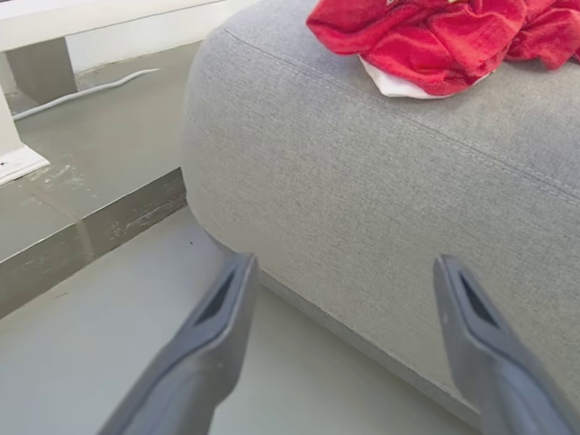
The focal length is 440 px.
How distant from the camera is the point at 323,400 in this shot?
0.472 meters

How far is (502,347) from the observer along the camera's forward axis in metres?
0.074

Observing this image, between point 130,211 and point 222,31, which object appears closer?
point 222,31

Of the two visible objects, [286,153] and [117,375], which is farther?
[117,375]

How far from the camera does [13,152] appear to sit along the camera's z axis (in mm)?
590

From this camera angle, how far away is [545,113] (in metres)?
0.302

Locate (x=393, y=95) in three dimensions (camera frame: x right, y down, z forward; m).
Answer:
(0.075, -0.088, 0.316)

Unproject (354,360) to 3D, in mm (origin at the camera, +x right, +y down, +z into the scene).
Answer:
(77, 172, 513)

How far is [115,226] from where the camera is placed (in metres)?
0.595

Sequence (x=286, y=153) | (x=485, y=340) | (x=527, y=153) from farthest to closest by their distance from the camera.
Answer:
(x=286, y=153) → (x=527, y=153) → (x=485, y=340)

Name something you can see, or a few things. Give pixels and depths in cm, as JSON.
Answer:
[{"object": "clothing", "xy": [466, 15], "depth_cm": 29.1}, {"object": "seat", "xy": [520, 203], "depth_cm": 28.1}]

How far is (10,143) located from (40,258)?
16.5cm

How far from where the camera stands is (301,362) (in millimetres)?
506

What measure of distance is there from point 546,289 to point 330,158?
0.596 feet

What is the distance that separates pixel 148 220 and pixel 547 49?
521mm

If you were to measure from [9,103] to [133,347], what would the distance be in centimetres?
50.3

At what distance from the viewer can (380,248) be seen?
34.6 cm

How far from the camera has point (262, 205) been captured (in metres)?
0.411
